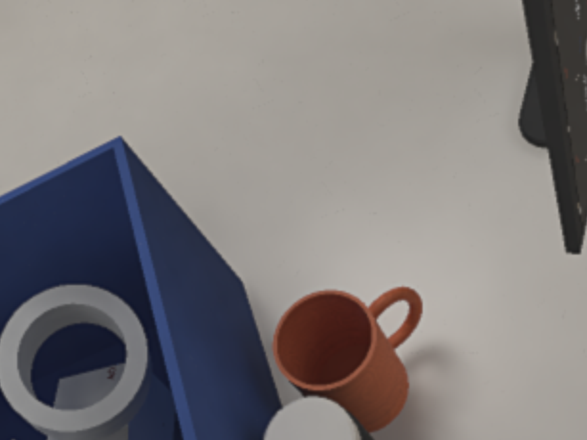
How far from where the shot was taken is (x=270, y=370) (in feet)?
2.352

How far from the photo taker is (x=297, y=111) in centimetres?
84.4

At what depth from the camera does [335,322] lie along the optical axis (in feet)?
2.180

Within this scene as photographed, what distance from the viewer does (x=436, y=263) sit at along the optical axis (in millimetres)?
719

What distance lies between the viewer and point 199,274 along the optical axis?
63.1cm
